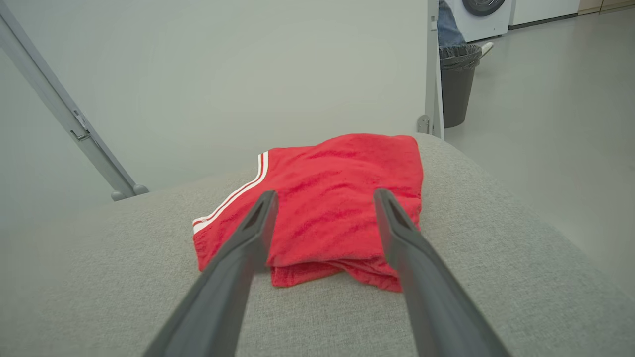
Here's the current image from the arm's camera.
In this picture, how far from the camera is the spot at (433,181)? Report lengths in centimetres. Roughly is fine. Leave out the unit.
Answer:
28
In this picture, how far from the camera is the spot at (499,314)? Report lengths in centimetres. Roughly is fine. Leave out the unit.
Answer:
16
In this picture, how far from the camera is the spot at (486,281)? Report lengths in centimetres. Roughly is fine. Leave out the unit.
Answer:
18
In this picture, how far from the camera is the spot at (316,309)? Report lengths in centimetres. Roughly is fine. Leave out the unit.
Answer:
19
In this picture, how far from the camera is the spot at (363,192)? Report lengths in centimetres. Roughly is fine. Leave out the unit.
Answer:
22
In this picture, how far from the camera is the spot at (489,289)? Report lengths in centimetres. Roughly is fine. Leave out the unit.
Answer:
18
